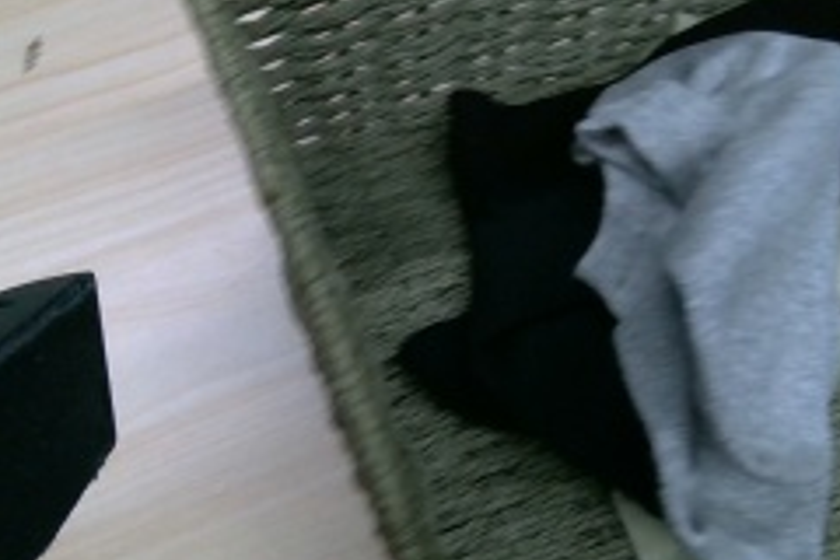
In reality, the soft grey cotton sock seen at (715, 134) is 2.4 in wide.
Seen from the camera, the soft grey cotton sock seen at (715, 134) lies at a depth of 8.1 in.
